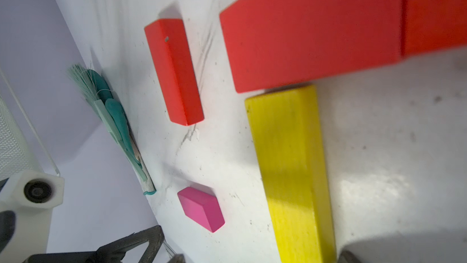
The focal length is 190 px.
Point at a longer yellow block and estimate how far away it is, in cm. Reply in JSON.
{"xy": [282, 113], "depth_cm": 7.2}
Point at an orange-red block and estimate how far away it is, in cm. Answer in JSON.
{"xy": [165, 32], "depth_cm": 11.3}
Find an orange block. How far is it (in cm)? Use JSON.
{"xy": [450, 16], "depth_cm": 3.7}
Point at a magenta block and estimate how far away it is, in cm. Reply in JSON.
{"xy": [199, 203], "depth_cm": 17.4}
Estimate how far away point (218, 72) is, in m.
0.11
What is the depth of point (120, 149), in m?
0.48
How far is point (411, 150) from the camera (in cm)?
6.1
